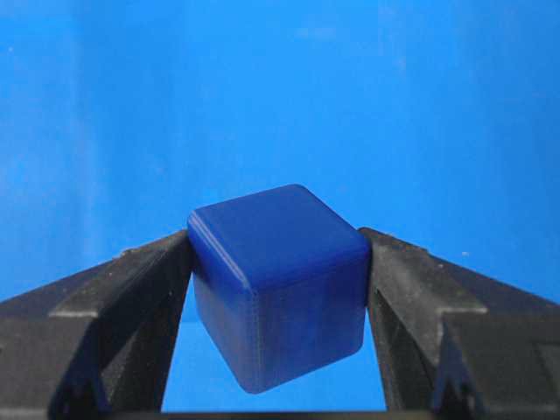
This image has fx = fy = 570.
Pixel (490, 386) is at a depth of 7.7 centimetres.
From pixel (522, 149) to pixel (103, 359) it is 36.7 centimetres.
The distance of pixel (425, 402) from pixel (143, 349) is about 6.0 centimetres.
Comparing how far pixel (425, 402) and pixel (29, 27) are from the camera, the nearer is pixel (425, 402).
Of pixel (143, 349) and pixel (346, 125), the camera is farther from pixel (346, 125).
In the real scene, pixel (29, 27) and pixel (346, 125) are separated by 23.8 centimetres, point to point.
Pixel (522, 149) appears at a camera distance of 39.0 centimetres.
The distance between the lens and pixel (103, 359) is 8.8 centimetres.
